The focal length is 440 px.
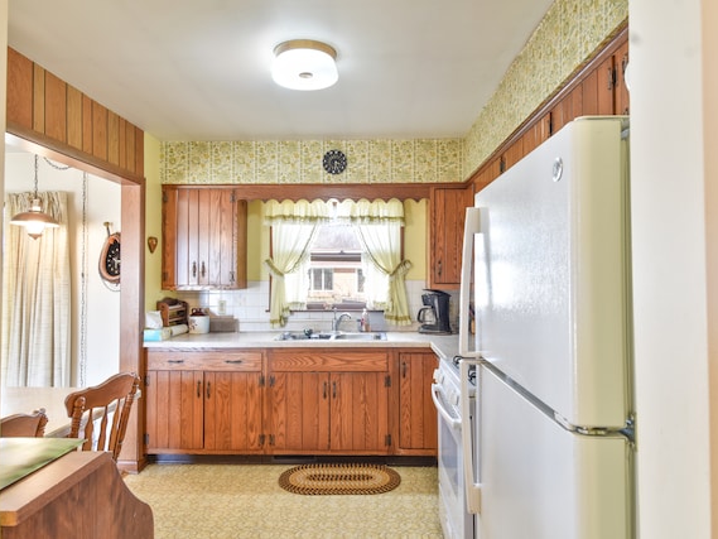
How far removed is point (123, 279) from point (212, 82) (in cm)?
167

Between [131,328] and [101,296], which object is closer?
[131,328]

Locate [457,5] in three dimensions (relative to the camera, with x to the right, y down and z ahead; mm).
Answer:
(404, -1085, 1813)

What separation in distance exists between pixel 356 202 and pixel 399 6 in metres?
2.08

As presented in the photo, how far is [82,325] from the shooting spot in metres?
3.83

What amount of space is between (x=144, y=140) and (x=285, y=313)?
5.91ft

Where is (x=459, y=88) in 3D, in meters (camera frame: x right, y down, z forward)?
(0.60, -1.07, 2.62)

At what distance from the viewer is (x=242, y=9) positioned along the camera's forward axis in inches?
71.5

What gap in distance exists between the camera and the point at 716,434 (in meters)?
0.48

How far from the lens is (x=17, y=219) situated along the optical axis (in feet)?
10.6

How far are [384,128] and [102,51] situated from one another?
1863 mm

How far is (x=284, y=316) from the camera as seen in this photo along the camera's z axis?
3906mm

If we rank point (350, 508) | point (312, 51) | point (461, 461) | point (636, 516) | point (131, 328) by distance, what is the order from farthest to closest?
1. point (131, 328)
2. point (350, 508)
3. point (312, 51)
4. point (461, 461)
5. point (636, 516)

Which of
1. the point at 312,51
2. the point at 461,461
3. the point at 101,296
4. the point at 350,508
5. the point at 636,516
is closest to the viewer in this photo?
the point at 636,516

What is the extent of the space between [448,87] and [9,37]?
2.24 m

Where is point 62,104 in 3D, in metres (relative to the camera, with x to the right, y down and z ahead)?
(-1.69, -0.94, 2.47)

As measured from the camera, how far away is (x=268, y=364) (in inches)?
129

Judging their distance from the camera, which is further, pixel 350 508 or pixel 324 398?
pixel 324 398

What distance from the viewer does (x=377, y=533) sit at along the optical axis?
2436 millimetres

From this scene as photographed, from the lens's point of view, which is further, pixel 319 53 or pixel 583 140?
pixel 319 53

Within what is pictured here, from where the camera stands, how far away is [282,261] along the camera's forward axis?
389cm

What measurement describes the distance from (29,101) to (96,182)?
1749mm

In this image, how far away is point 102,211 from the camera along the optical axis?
3.86 m
